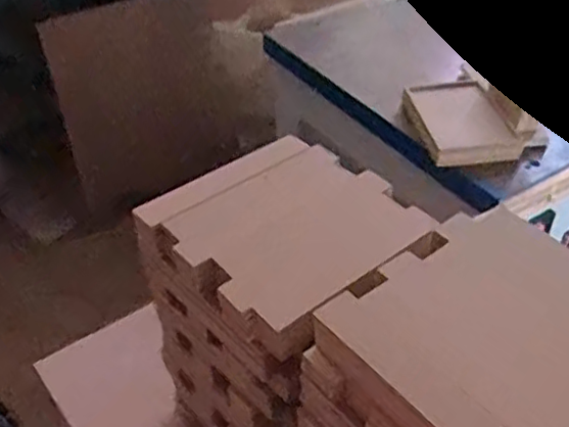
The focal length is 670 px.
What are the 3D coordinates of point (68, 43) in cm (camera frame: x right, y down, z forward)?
(-50.5, -39.9, 159.5)

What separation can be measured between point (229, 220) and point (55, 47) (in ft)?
4.33

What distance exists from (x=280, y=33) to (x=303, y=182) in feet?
2.03

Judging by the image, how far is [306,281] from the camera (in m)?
0.47

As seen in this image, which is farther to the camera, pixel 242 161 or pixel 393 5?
pixel 393 5

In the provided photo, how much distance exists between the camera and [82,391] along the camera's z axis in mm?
711

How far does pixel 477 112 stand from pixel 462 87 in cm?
6.7

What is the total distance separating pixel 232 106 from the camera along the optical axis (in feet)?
3.84

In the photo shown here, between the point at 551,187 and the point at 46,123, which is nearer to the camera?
the point at 551,187

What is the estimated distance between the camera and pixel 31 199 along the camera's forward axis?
6.449 ft

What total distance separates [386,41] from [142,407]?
67.6 centimetres

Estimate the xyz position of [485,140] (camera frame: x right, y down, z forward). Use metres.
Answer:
(0.257, -0.093, 0.856)

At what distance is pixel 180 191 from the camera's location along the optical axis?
525 millimetres

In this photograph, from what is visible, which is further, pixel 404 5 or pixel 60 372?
pixel 404 5

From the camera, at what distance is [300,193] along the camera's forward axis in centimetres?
53.2

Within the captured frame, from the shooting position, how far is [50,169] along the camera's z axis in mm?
1945

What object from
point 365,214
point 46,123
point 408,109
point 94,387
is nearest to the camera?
point 365,214

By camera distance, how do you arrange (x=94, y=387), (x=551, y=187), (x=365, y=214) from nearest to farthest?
(x=365, y=214) < (x=94, y=387) < (x=551, y=187)

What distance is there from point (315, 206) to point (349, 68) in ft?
1.85

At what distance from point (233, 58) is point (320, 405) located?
0.89m

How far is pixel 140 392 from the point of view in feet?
2.31

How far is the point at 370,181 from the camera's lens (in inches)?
21.45

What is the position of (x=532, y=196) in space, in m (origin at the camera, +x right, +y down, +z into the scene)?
(0.302, -0.021, 0.813)
